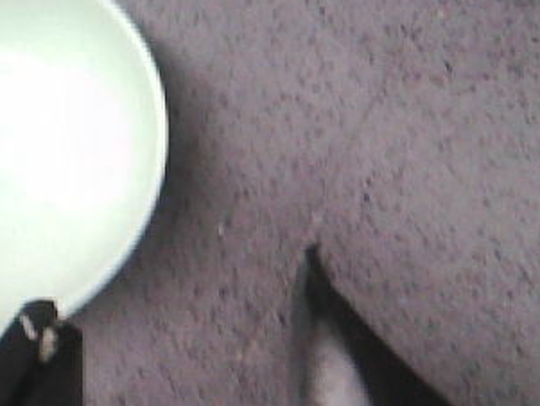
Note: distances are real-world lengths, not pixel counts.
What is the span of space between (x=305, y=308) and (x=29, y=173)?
20.4 cm

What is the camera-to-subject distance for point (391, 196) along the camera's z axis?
321mm

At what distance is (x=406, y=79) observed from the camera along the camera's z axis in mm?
331

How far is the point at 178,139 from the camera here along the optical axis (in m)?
0.315

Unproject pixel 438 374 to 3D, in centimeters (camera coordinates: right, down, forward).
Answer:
(5.6, 5.7, 31.0)

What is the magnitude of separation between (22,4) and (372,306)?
158 millimetres

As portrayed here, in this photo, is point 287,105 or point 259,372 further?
point 287,105

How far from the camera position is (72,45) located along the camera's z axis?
0.972ft

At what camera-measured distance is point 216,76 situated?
0.321 metres

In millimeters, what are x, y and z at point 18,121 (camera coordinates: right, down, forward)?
(-89, -29, 305)

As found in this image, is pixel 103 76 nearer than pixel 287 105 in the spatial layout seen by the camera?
Yes

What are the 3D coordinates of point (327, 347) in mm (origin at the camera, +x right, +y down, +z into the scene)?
(7, 17, 109)

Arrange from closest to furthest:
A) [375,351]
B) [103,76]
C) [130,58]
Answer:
[375,351] → [130,58] → [103,76]

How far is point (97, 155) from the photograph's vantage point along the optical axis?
0.305 m

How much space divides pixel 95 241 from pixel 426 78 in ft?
0.448

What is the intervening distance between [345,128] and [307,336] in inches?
7.98

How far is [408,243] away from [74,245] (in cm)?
11.6

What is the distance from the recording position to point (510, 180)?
12.92 inches

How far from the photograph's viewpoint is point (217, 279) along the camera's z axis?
1.004 ft

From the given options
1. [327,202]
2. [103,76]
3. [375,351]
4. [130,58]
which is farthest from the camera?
[327,202]

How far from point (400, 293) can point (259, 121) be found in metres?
0.078

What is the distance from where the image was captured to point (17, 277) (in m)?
0.292

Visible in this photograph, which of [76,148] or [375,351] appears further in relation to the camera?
[76,148]
